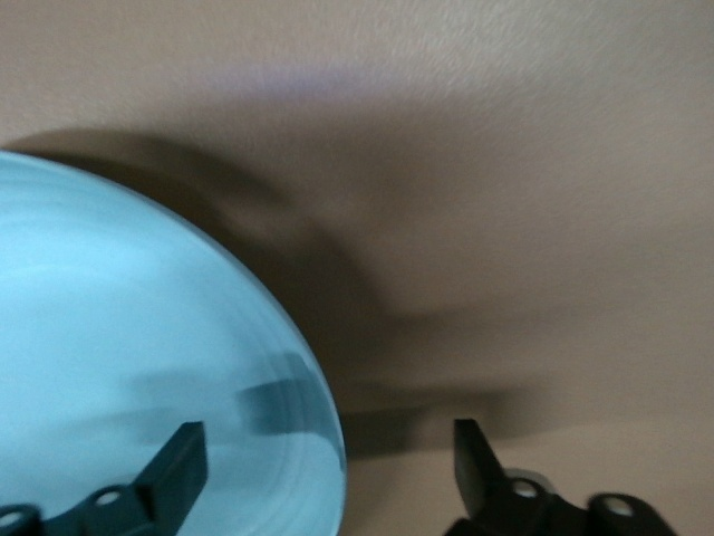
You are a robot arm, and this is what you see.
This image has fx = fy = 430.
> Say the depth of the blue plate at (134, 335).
152mm.
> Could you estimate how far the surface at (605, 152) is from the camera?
121mm.
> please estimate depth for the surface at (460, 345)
146mm.
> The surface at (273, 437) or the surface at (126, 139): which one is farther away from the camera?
The surface at (273, 437).
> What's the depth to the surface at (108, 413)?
165mm.
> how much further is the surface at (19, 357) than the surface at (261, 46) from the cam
41mm.
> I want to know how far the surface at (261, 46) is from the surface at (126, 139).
50mm.
